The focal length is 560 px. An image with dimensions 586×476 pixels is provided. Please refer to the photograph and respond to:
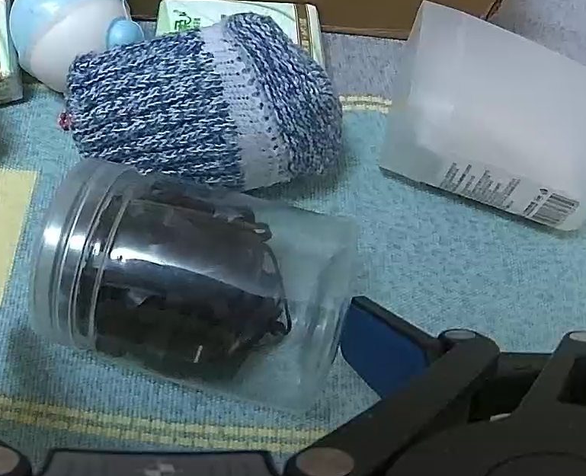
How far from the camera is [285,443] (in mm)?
162

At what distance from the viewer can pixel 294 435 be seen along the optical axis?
0.537 ft

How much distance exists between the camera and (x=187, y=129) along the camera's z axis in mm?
157

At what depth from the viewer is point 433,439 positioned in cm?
6.7

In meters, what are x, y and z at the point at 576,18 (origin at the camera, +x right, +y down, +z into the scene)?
(0.167, -0.114, 0.276)

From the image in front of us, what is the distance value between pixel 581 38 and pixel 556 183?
13.9cm

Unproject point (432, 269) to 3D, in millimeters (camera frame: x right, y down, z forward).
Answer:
(49, 12, 195)

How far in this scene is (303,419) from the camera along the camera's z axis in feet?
0.545

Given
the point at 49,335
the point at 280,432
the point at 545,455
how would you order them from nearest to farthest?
the point at 545,455 < the point at 49,335 < the point at 280,432

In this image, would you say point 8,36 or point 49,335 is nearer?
point 49,335

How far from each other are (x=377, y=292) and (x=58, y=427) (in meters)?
0.109

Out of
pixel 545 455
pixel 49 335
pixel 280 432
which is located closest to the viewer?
pixel 545 455

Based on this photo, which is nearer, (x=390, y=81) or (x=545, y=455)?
(x=545, y=455)

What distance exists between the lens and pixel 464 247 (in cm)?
20.1

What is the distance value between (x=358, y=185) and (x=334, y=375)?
69mm

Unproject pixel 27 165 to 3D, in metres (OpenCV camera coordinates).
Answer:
(-0.095, -0.025, 0.187)

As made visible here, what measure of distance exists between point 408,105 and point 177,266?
0.094 meters

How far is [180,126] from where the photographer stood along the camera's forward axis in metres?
0.157

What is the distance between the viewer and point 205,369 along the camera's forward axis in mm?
140

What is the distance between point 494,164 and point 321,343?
0.096m

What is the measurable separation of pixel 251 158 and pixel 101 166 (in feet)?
0.145

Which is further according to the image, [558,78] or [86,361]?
[558,78]

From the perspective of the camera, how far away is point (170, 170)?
0.163 meters
